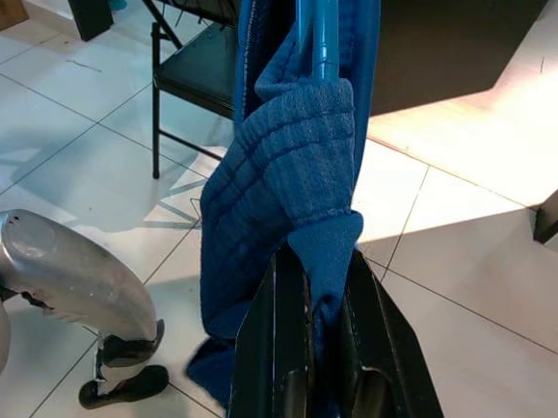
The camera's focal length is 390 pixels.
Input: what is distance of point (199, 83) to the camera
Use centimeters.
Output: approximately 89.4 cm
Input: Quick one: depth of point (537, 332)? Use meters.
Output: approximately 0.934 m
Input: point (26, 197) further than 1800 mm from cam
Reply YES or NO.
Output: NO
